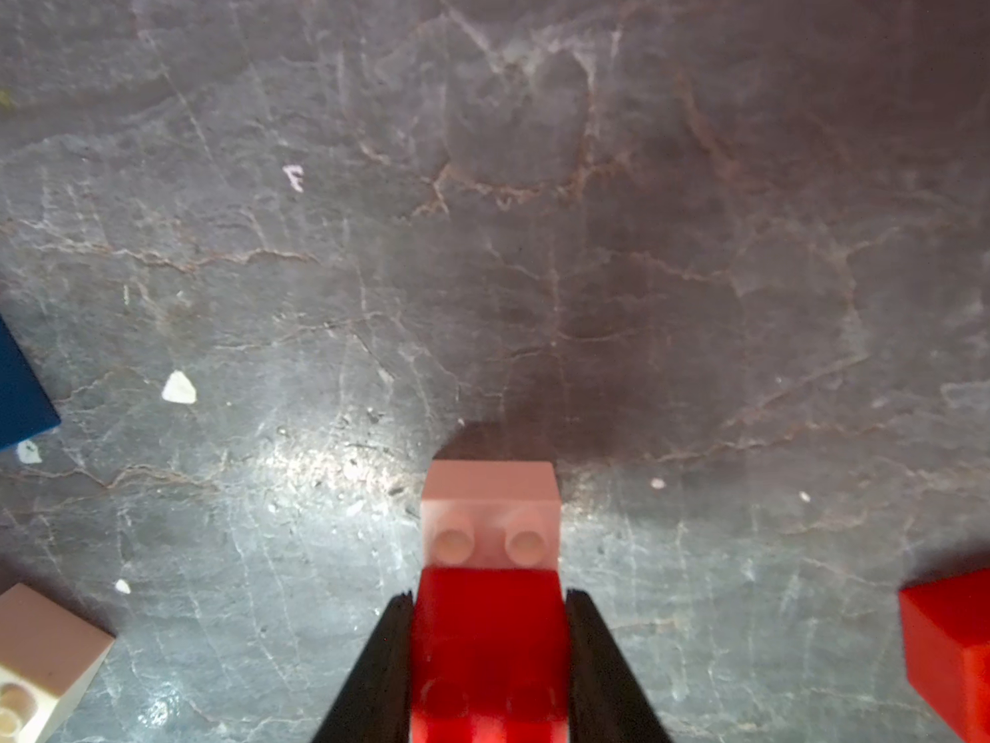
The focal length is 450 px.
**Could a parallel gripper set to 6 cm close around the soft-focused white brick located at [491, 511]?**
yes

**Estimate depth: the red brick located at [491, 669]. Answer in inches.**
Roughly 3.3 in from the viewpoint.

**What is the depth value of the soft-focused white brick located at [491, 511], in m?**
It's roughly 0.101 m from the lens.

